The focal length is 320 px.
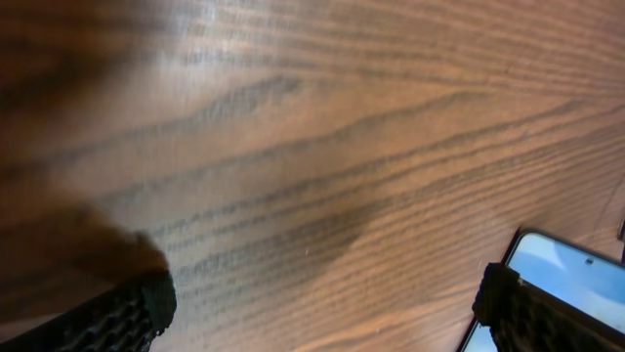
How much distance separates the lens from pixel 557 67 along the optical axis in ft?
0.515

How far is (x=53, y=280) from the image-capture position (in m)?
0.082

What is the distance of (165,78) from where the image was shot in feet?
0.250

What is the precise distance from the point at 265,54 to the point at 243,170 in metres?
0.034

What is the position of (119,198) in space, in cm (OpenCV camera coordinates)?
(-5.0, 0.5, 8.2)

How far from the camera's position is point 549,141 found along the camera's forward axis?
7.26 inches

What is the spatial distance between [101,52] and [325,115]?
0.061 meters

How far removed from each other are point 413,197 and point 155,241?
0.341ft

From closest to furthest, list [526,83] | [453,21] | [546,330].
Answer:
[546,330]
[453,21]
[526,83]

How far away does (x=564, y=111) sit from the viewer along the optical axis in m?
0.179

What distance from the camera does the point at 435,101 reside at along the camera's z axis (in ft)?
0.407

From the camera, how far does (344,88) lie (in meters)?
0.102

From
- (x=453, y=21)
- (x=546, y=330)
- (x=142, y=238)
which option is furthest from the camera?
(x=453, y=21)

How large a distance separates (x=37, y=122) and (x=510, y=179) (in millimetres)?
206

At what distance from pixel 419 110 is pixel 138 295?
0.110 meters

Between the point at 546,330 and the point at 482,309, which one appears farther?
the point at 482,309

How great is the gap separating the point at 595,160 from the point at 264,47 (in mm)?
265

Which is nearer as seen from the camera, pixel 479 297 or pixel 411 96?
pixel 479 297

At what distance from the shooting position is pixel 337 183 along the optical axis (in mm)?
117

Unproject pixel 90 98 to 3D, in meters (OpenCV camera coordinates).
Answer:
(-0.050, -0.018, 0.070)

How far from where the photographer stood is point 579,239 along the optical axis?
288mm

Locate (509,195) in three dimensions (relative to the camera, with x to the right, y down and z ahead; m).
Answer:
(0.116, 0.011, 0.186)

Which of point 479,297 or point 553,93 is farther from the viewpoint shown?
point 553,93
